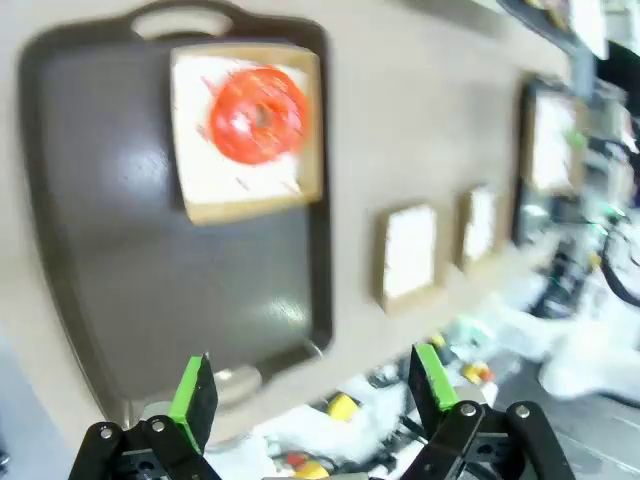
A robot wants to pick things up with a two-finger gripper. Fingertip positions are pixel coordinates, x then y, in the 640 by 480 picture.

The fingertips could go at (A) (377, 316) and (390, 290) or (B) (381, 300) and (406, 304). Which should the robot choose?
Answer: A

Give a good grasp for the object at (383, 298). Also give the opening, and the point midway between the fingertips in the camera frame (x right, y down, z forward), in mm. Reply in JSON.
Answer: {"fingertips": [[373, 266], [396, 265]], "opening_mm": 44, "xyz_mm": [90, 29, 488]}

